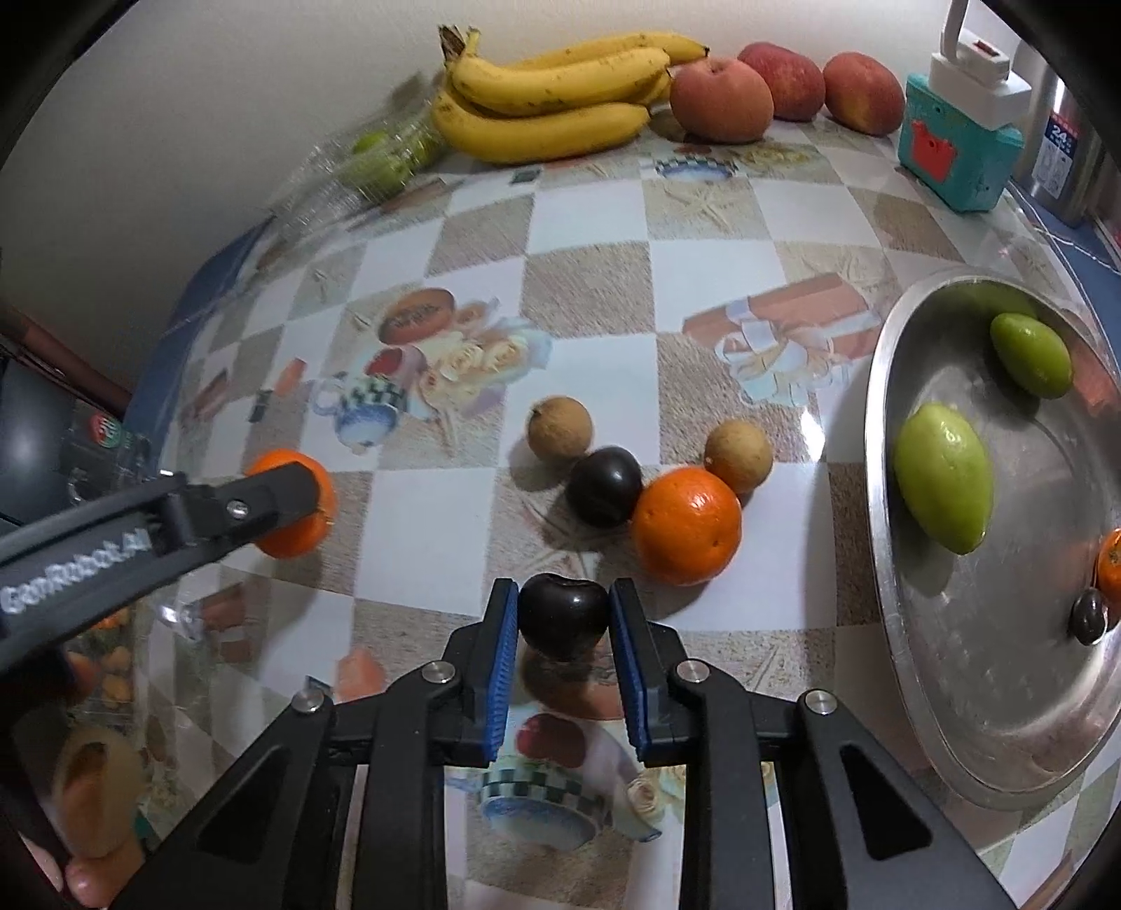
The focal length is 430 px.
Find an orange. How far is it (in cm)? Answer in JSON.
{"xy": [686, 516], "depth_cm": 11.9}
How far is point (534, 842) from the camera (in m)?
0.122
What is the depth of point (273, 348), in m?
0.261
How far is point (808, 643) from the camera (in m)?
0.123
